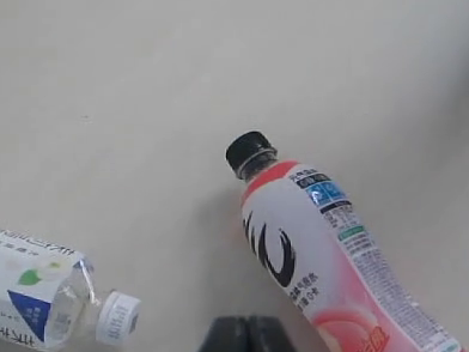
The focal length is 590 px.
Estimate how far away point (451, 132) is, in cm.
43.0
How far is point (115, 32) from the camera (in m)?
0.477
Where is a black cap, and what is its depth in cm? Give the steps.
Location: (248, 151)
Endpoints: (228, 162), (265, 139)
Span in pixels = sqrt((265 - 228)^2 + (162 - 139)^2) = 44 px
Physical span ≈ 2.9 cm
Distance = focal length * physical span / span in pixels = 590 * 2.9 / 44 = 38.9 cm
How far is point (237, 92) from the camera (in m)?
0.450
